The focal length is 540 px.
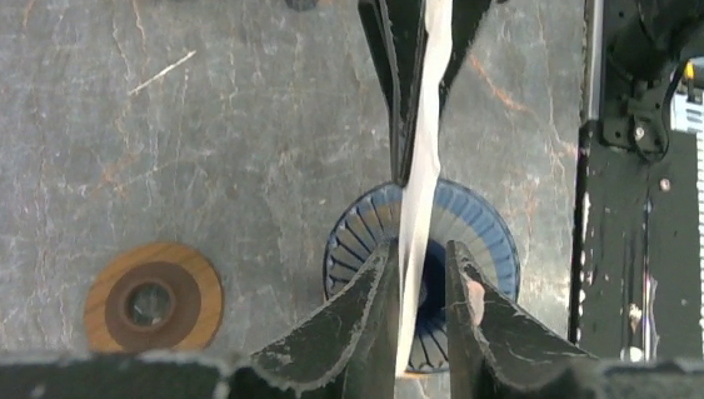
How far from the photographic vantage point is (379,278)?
113 mm

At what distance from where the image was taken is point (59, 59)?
514 mm

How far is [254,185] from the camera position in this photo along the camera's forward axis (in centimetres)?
47.9

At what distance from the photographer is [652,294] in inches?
17.60

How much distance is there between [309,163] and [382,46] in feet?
0.955

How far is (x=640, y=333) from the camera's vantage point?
0.438 metres

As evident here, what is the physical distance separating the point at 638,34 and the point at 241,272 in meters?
0.410

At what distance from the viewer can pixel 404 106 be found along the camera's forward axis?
0.602 ft

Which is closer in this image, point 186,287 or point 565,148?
point 186,287

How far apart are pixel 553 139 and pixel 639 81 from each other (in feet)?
0.347

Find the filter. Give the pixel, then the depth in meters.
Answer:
(427, 71), 0.162 meters

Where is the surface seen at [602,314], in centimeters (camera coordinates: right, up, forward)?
(21.6, -10.0, 44.4)

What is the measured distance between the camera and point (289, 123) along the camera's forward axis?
1.628 feet

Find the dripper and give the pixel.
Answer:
(483, 242)

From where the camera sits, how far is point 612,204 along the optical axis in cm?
47.2

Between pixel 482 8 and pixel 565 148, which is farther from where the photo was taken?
pixel 565 148

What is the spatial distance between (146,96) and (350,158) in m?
0.187

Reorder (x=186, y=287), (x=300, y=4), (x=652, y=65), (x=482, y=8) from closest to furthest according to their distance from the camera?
(x=482, y=8), (x=186, y=287), (x=652, y=65), (x=300, y=4)

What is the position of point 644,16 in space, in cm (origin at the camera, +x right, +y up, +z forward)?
(24.6, 15.4, 42.2)
